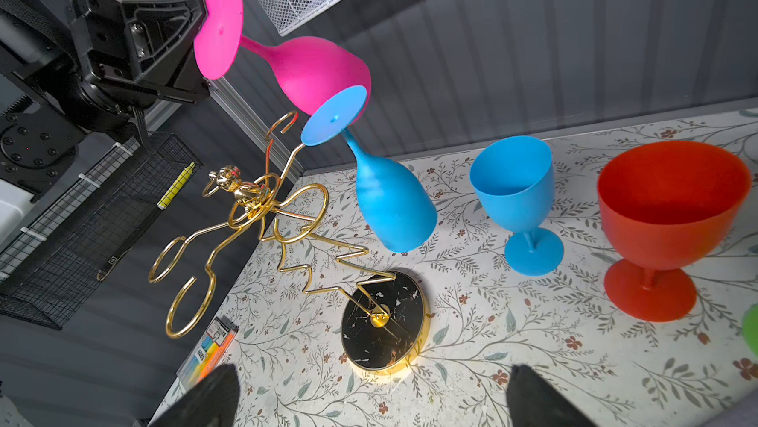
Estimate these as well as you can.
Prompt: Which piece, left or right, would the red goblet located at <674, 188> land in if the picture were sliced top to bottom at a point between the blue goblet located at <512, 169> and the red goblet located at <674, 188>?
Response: Right.

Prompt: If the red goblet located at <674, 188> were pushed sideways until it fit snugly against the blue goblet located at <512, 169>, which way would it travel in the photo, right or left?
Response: Left.

